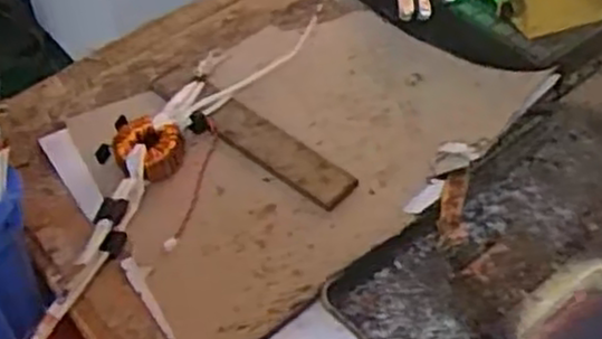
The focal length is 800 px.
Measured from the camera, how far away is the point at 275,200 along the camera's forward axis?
908mm

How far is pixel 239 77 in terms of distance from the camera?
1.016m

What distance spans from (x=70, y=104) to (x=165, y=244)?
10.33 inches

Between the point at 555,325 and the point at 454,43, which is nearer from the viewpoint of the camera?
the point at 555,325

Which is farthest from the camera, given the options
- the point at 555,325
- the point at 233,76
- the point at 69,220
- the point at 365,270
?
the point at 233,76

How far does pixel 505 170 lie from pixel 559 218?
0.081 m

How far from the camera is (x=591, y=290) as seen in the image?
2.272ft

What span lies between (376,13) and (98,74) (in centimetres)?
38.7

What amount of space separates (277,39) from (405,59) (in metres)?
0.173

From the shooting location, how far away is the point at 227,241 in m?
0.872

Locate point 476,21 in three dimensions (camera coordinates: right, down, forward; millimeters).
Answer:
(223, -187, 1027)

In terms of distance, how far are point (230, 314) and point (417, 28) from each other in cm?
48.0

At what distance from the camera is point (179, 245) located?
2.845 feet

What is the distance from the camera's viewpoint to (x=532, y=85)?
90.7 cm

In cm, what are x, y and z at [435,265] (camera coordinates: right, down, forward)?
(13.6, 9.7, 81.9)

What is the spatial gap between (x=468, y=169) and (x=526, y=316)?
0.700 ft

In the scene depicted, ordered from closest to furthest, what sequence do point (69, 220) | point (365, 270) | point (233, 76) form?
point (365, 270), point (69, 220), point (233, 76)

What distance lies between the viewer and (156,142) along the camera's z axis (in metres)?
0.906

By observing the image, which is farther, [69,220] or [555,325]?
[69,220]

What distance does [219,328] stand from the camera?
0.786 metres

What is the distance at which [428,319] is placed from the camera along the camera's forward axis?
2.539 feet

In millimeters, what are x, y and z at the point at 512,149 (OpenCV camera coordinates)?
(238, -23, 916)

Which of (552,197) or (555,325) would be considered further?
(552,197)
